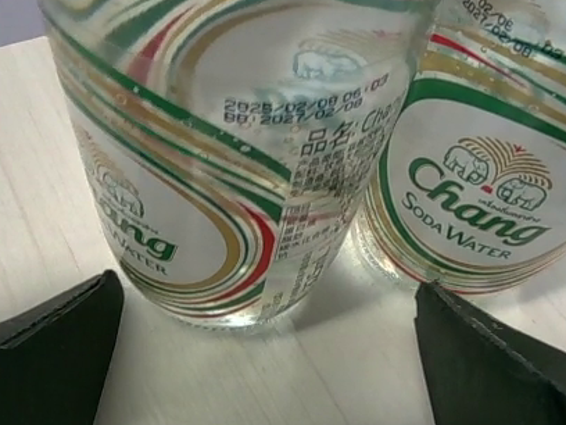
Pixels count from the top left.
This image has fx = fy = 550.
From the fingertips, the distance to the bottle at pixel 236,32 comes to 9 centimetres.
